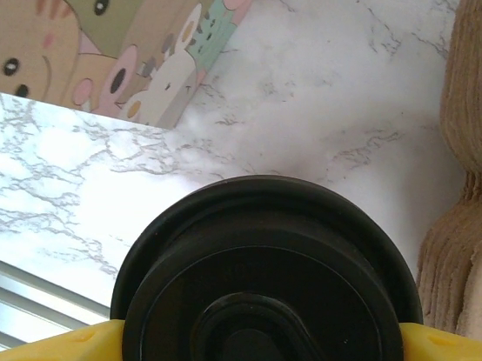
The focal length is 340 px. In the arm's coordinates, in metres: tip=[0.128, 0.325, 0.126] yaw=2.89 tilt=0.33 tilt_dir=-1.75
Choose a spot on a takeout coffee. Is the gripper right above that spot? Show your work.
Takeout coffee: pixel (264, 301)
Going straight down, the gripper lands at: (260, 338)
Error right in the picture: about 0.000 m
Error up in the picture: about 0.015 m
Picture right, in the arm's axes = (cos(yaw), sin(yaw)) = (cos(2.89), sin(2.89)) = (-0.969, 0.249)
Picture up, in the arm's axes = (-sin(yaw), cos(yaw)) = (-0.249, -0.969)
Move = error right * picture right + error up * picture up = 0.000 * (-0.969, 0.249) + 0.015 * (-0.249, -0.969) = (-0.004, -0.015) m
Goal = tip + move = (0.128, 0.325) + (-0.004, -0.015) = (0.124, 0.310) m
Length of the move = sqrt((-0.004)^2 + (-0.015)^2) = 0.016 m
Lined up (within 0.02 m)? 0.016 < 0.02, so yes
